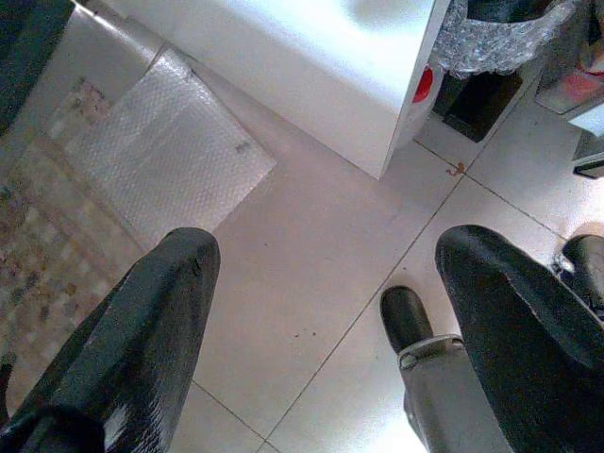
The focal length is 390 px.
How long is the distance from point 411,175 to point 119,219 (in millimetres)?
538

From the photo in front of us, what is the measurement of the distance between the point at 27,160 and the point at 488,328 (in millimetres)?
918

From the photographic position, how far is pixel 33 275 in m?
0.759

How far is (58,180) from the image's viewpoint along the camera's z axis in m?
0.751

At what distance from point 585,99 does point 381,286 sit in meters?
0.382

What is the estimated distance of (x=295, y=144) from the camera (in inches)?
26.23

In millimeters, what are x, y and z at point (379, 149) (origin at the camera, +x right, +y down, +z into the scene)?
(76, -74, 394)

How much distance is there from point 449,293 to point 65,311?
833mm

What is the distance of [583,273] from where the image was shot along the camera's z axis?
1.865 ft

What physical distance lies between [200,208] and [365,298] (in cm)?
33.1

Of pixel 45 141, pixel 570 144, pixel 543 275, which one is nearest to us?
pixel 543 275

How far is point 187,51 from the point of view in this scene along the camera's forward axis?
676mm

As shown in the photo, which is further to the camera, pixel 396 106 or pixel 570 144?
pixel 570 144

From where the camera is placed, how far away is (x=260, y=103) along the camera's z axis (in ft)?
2.208

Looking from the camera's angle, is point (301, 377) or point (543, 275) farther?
point (301, 377)

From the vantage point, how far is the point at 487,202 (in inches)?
24.33

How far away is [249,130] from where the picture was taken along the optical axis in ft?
2.229

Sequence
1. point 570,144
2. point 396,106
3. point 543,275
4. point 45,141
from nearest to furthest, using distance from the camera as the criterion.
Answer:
point 543,275 → point 396,106 → point 570,144 → point 45,141

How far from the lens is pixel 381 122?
12.09 inches

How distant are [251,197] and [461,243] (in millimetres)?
600

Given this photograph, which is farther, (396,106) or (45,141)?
(45,141)

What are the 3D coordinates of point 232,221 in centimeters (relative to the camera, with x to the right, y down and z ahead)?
(-12.9, -0.1, 68.3)

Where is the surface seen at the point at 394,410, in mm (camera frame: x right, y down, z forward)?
(147, 312, 631)
